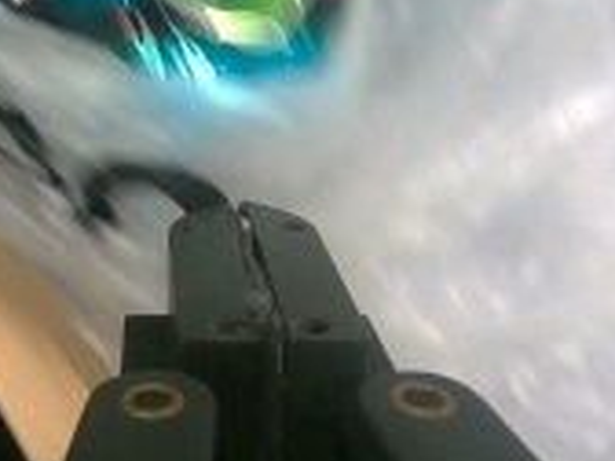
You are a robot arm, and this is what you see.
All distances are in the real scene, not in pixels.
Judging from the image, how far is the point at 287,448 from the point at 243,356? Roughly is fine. 1 centimeter
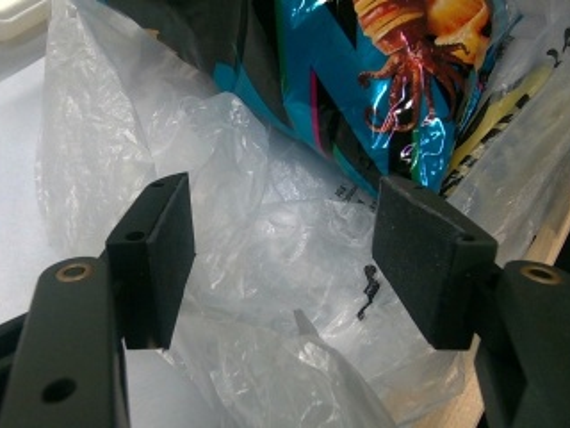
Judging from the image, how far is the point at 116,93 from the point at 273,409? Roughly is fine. 15 centimeters
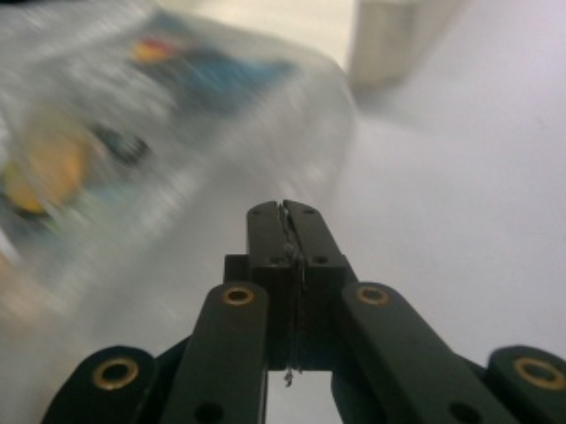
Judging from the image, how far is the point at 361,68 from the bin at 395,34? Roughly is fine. 3 centimeters
